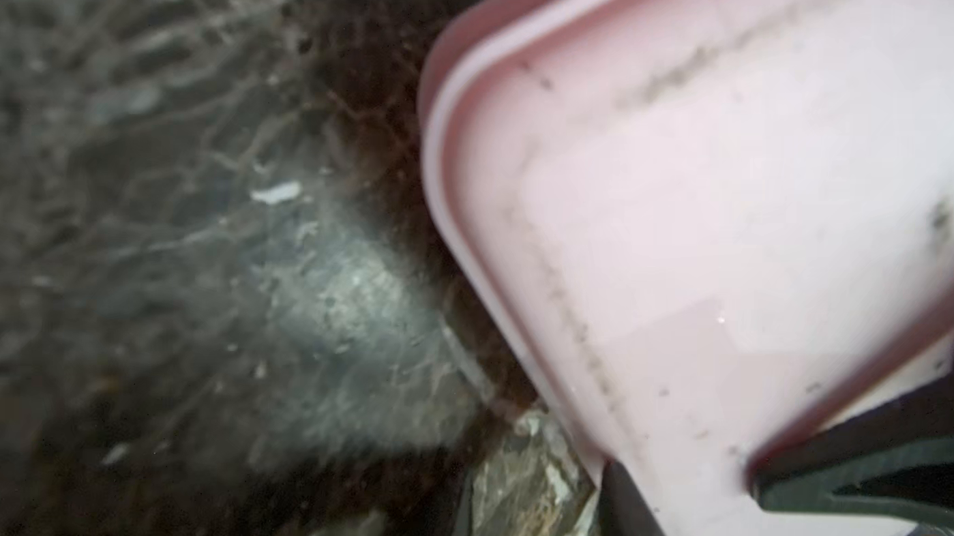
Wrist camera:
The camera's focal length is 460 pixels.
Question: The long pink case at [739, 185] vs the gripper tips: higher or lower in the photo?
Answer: The long pink case at [739, 185] is higher in the photo.

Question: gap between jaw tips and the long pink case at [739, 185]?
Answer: About 7.0 centimeters straight-line.

